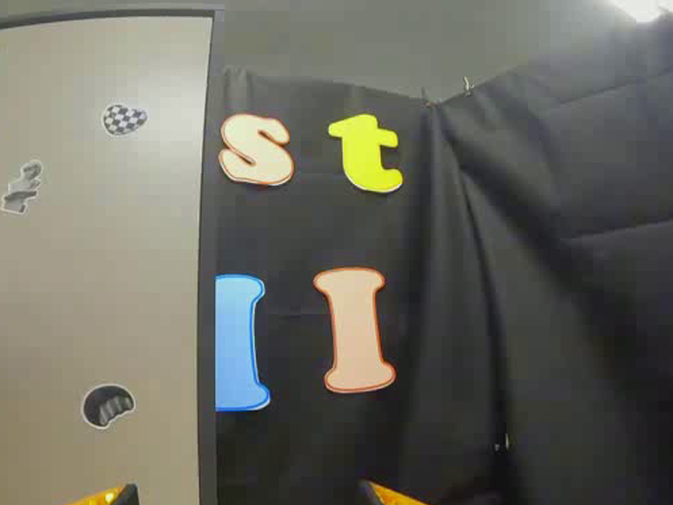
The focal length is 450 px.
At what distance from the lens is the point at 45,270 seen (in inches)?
12.38

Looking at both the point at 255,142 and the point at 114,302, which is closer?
the point at 114,302

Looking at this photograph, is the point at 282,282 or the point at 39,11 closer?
the point at 39,11

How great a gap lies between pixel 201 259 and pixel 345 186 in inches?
29.12

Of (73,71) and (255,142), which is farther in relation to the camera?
(255,142)

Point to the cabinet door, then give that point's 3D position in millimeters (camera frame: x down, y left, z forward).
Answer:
(44, 317), at (56, 247, 301)

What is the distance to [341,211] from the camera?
1037mm

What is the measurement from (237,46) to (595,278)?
1137 millimetres

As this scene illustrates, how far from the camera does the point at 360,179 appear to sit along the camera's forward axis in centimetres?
108.8

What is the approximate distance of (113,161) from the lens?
366mm

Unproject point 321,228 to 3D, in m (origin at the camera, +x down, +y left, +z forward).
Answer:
(-0.065, 0.033, 1.005)

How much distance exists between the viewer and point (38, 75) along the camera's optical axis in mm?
366

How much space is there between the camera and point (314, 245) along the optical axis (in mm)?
988

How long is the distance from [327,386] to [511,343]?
41.8 cm

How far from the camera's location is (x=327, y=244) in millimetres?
1000

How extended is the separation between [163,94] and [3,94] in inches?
7.42

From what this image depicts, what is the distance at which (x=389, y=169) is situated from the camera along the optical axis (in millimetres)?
1125

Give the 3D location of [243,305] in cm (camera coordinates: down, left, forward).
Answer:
(12.1, 18.9, 85.6)
